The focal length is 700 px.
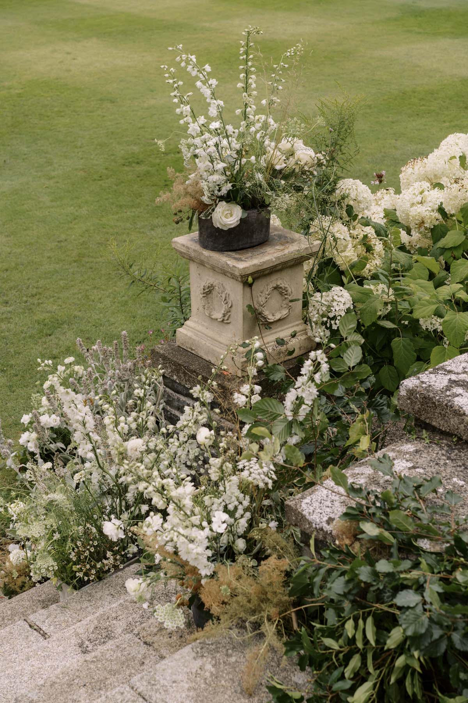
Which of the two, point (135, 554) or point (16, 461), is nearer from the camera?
point (135, 554)

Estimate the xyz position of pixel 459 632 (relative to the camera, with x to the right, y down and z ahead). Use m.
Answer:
(0.47, 0.59, 1.46)

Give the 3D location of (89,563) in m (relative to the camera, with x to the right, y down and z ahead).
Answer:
(-0.60, 0.88, 2.91)

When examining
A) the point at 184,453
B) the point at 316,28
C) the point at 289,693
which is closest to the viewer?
the point at 289,693

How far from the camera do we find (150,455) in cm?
271

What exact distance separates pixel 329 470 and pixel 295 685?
57cm

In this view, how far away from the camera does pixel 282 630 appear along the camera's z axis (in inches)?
75.4

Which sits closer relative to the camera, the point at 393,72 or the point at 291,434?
the point at 291,434

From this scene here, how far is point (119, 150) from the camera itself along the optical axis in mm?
9070

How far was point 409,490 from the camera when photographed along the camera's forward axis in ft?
5.86

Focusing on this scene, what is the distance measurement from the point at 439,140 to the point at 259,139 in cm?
682

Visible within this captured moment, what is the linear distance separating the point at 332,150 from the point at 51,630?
8.12 ft

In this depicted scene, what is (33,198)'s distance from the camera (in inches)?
307

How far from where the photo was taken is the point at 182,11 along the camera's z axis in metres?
17.6

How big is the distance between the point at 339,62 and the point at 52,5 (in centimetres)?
952

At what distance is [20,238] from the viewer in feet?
22.8

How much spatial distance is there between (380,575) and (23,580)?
2.12 metres

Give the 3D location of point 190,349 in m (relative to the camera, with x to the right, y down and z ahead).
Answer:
(-0.22, -0.01, 3.60)

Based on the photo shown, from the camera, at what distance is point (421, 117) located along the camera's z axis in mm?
10117

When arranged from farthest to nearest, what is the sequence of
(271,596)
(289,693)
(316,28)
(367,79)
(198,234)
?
(316,28), (367,79), (198,234), (271,596), (289,693)

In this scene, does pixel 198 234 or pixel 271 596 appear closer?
pixel 271 596

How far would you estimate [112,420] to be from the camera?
2668mm

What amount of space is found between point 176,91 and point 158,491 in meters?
1.77
